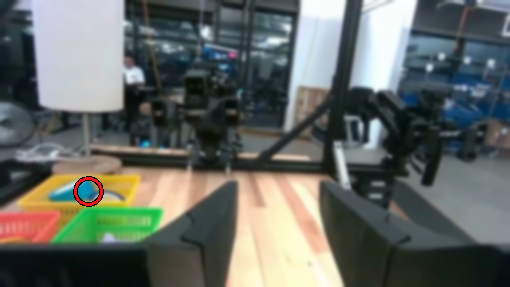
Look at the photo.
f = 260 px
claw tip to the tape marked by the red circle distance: 436 mm.
